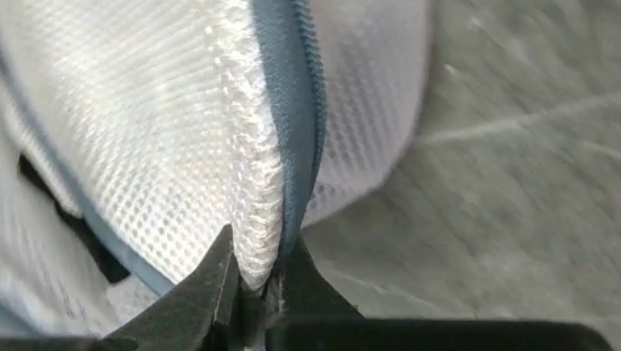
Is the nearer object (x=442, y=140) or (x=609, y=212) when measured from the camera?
(x=609, y=212)

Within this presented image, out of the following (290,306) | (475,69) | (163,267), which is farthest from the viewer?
(475,69)

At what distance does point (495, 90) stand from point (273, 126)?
4.79 inches

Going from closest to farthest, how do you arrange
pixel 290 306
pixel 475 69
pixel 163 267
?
1. pixel 290 306
2. pixel 163 267
3. pixel 475 69

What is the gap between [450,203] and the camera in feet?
0.72

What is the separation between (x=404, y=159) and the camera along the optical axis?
0.23 metres

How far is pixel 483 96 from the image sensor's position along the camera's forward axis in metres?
0.21

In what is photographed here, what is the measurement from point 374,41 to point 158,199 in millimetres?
91

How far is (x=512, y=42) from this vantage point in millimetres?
197

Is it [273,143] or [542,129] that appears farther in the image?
[542,129]

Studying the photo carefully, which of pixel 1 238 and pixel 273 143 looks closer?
pixel 273 143

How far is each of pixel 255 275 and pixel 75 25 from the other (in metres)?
0.12

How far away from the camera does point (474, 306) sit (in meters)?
0.23

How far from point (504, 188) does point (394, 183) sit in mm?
42

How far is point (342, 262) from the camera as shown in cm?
24.8

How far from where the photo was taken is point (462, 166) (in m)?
0.21

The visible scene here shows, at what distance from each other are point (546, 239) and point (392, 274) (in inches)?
2.44

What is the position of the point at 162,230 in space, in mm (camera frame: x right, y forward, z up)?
(-49, 186, -18)

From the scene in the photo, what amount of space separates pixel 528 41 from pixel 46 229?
0.18m

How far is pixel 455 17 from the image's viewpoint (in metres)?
0.20

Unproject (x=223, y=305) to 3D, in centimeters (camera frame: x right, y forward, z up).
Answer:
(-1.4, 9.1, -2.1)

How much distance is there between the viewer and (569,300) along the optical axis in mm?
209

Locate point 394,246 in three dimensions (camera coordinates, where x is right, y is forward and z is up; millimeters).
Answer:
(34, 236, -29)
